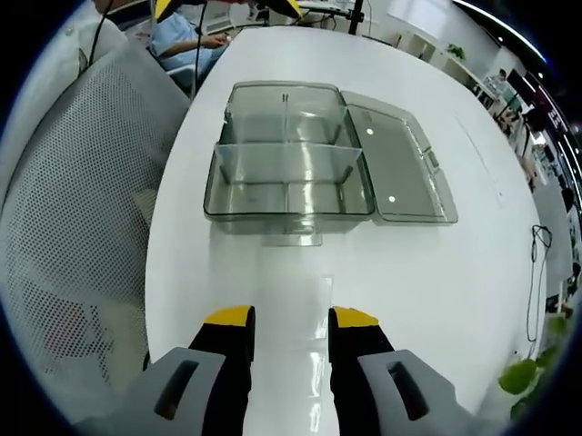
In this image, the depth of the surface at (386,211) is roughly 15 cm.
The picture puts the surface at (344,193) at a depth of 17 cm.
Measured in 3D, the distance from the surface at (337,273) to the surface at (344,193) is 7 cm.
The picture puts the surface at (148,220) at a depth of 16 cm.
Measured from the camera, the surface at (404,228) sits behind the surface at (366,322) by 9 cm.
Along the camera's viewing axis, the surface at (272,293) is 14 cm out.
